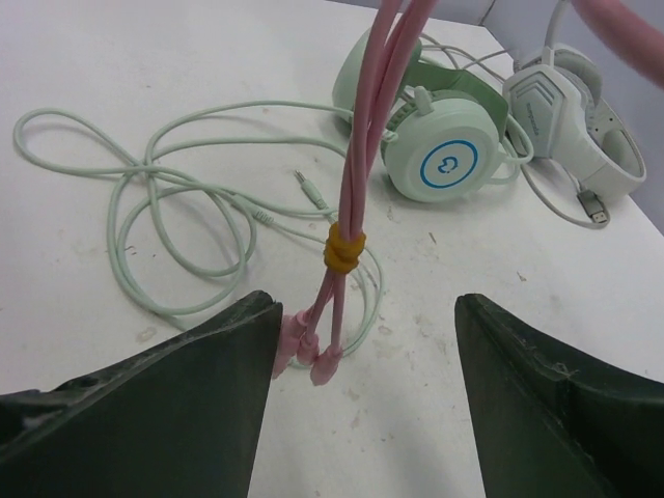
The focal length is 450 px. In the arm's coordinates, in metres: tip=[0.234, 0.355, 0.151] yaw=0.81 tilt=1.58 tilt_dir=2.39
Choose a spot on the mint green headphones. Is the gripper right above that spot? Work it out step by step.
Mint green headphones: pixel (441, 155)
Spot straight below the gripper: (271, 438)
Offset right in the image ≈ 0.093 m
Offset up in the image ≈ 0.218 m
Image right, in the arm's axes = (cos(yaw), sin(yaw)) = (cos(0.81), sin(0.81)) = (0.689, 0.724)
Image up, in the arm's axes = (-sin(yaw), cos(yaw)) = (-0.724, 0.689)
Move = offset right × image right + offset up × image up = 0.093 × (0.689, 0.724) + 0.218 × (-0.724, 0.689) = (-0.094, 0.218) m
New position = tip + move = (0.234, 0.355) + (-0.094, 0.218) = (0.140, 0.573) m
Length of the move = √((-0.094)² + 0.218²) = 0.237 m
Lined up (within 0.02 m)? 0.237 ≥ 0.02, so no
